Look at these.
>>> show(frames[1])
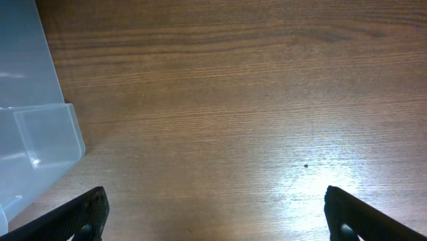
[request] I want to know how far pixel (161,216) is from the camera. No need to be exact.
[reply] Roughly 12 in from the viewpoint.
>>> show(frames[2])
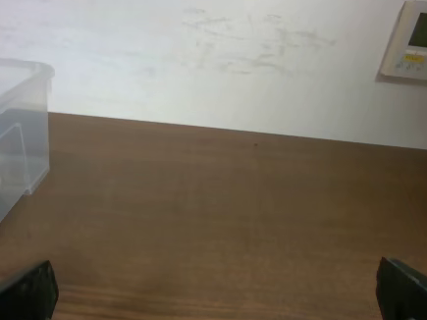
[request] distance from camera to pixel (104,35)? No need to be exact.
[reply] The depth is 21 in.
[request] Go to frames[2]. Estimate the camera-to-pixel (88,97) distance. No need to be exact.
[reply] I'd estimate 23 in.
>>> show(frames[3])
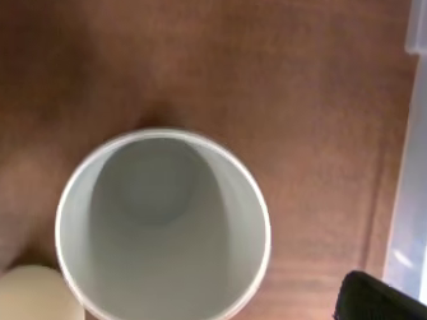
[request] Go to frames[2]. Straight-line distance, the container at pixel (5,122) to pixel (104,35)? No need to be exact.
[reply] Best guess: 12 in.
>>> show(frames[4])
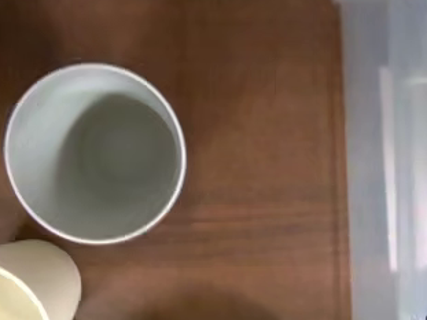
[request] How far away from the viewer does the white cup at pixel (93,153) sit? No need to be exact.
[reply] 11 in.
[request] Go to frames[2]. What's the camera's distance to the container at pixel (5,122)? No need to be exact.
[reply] 12 in.
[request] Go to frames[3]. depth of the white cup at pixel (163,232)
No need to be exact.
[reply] Roughly 9 in.
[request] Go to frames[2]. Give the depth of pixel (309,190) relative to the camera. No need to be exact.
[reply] 18 in.
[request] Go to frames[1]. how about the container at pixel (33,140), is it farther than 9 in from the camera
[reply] Yes
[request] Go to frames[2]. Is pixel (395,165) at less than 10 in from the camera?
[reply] No
